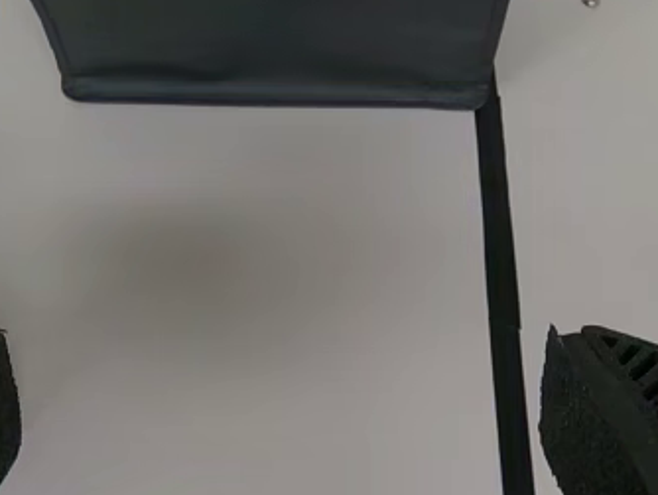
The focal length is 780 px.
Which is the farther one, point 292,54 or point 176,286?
point 292,54

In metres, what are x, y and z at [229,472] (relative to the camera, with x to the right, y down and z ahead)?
(-0.056, 0.126, 0.426)

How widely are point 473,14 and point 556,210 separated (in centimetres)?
13.5

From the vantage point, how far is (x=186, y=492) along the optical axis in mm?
421

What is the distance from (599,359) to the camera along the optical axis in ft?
0.339

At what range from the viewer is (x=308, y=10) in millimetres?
489

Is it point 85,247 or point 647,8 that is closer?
point 85,247

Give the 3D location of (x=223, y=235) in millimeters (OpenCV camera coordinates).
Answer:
(-67, -7, 499)

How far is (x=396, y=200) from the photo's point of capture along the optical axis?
20.18 inches

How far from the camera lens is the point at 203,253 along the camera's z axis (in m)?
0.493

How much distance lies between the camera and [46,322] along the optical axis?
47.0 centimetres

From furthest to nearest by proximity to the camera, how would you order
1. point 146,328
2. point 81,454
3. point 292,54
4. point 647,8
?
point 647,8 > point 292,54 > point 146,328 > point 81,454

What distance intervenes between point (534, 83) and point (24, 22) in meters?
0.377

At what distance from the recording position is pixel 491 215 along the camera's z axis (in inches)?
20.00

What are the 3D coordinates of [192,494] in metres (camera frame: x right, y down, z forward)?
(-0.076, 0.136, 0.420)

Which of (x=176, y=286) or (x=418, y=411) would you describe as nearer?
(x=418, y=411)

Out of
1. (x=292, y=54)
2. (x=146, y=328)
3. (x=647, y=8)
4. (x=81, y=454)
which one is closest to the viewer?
(x=81, y=454)

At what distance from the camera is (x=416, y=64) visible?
1.725 ft

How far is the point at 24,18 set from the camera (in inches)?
23.15

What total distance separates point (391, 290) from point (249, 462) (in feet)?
0.445

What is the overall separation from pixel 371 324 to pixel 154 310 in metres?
0.133

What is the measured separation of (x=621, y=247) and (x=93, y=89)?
371 mm

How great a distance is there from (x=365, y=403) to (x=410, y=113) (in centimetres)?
21.3
